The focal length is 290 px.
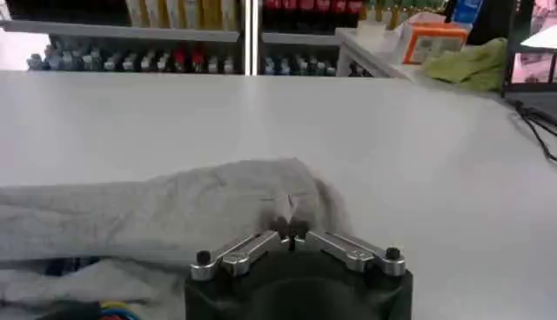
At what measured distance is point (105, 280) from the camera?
7.42 inches

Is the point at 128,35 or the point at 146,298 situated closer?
the point at 146,298

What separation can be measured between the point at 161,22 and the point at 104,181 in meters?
1.110

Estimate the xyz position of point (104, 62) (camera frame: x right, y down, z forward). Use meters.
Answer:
(-0.783, -0.456, 1.261)

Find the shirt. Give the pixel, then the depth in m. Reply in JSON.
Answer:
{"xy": [175, 203], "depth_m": 0.248}

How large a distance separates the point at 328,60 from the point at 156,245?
1.404 meters

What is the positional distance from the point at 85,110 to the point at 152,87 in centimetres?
11.7

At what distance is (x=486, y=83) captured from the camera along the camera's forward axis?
2.020 ft

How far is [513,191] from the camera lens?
12.90 inches

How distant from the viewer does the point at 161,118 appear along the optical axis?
1.314ft

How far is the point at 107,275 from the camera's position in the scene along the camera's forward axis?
192 millimetres

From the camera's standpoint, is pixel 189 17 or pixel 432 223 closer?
pixel 432 223

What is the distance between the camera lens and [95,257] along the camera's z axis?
21.0 cm

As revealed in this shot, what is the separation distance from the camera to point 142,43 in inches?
54.86

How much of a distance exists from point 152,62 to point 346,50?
0.852 metres

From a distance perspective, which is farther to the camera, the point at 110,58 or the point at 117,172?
the point at 110,58

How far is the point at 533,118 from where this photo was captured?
0.504m

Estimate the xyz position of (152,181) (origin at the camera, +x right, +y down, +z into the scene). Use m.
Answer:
(-0.123, 0.015, 0.273)
